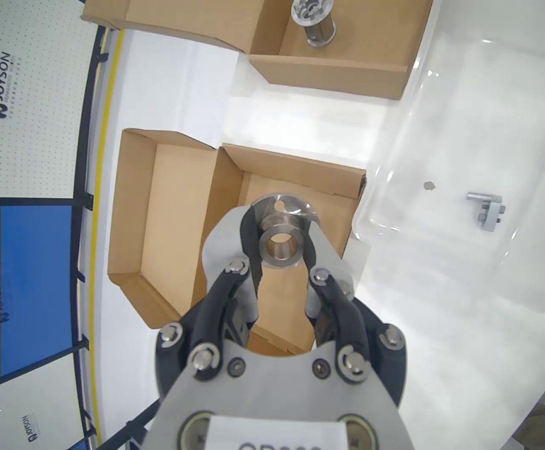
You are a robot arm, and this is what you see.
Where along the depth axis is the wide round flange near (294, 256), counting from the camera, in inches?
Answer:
5.4 inches
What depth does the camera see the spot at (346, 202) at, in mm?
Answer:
293 millimetres
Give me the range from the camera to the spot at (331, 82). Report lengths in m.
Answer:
0.263 metres
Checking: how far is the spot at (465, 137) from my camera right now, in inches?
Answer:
9.1 inches
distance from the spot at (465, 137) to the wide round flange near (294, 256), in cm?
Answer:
27.3 centimetres
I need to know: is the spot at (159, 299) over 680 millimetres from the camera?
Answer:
No
